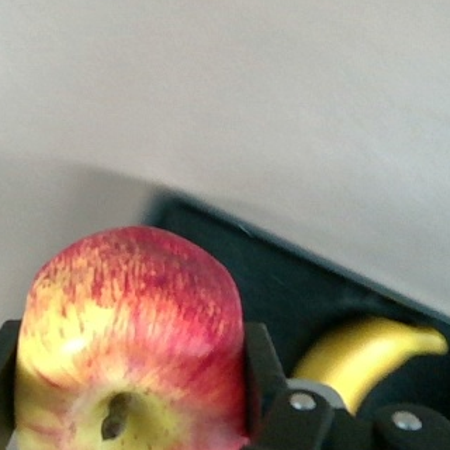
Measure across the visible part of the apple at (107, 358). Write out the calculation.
Real span ≈ 5.7 cm
Edge pixels: (17, 358), (243, 358)
Span in pixels = 243 - 17 = 226 px
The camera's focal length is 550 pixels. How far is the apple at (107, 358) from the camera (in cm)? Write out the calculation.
Distance from the camera = focal length · real span / span in pixels = 550 · 5.7 / 226 = 13.9 cm
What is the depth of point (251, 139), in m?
0.398
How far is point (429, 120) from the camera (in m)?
0.406
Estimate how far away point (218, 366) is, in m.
0.133
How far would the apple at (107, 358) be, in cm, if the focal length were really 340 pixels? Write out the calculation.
Distance from the camera = focal length · real span / span in pixels = 340 · 5.7 / 226 = 8.6 cm
